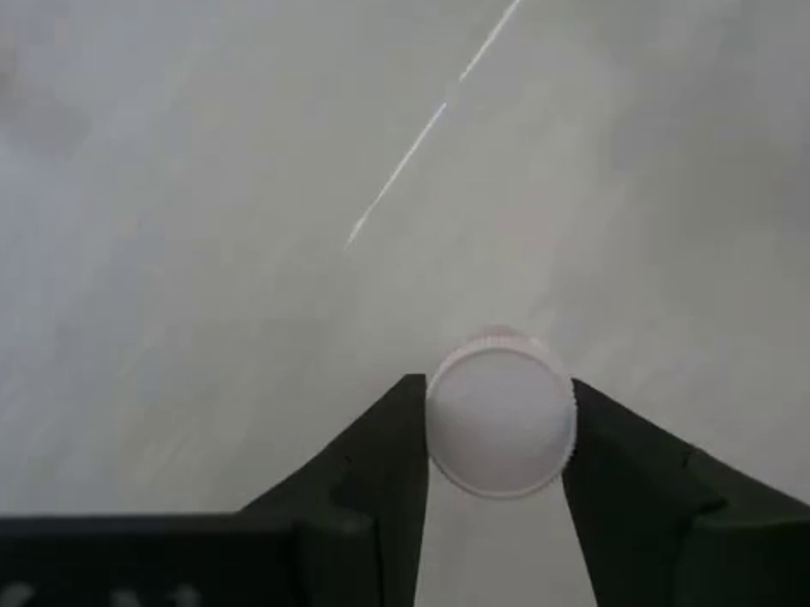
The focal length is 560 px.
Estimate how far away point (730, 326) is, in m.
0.206
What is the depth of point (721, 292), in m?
0.208
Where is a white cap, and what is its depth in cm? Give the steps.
Pixel: (500, 415)
Edge pixels: (426, 413), (575, 413)
Span in the image = 575 - 426 = 149 px
Actual span ≈ 2.5 cm
Distance = focal length · actual span / span in the image = 560 · 2.5 / 149 = 9.4 cm
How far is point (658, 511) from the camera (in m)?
0.066
